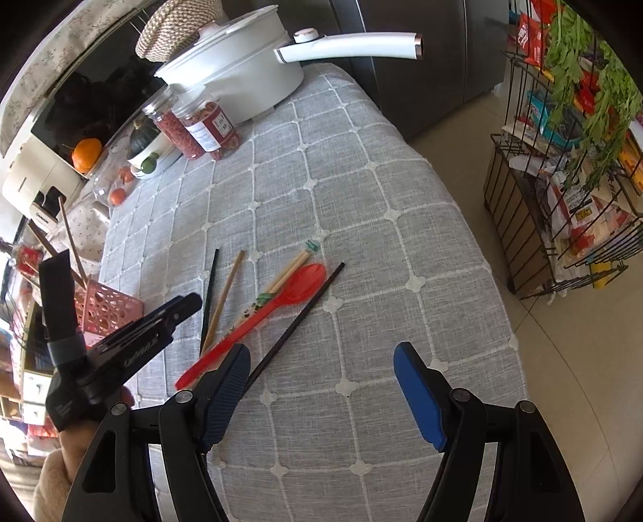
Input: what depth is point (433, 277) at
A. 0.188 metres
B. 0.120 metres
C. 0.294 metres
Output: A.
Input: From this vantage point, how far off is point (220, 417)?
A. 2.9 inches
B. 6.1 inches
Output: A.
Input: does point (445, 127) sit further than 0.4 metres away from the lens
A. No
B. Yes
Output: B.
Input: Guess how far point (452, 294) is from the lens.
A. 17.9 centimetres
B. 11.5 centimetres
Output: A.
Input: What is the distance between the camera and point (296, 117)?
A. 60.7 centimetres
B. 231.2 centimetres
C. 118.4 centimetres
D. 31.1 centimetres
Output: D.
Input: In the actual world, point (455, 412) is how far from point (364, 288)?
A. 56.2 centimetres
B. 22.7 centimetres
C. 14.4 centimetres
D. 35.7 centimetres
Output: C.
